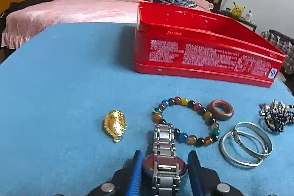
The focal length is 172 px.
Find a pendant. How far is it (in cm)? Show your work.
Pixel: (114, 124)
Edge pixels: (106, 132), (125, 119)
Apparent size = sqrt((125 - 106)^2 + (132 - 119)^2) = 23 px
Actual size: about 1.9 cm
Depth = focal length * actual size / apparent size = 172 * 1.9 / 23 = 14.2 cm
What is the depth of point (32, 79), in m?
0.171
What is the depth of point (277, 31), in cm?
163.9
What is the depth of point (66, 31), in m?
0.313
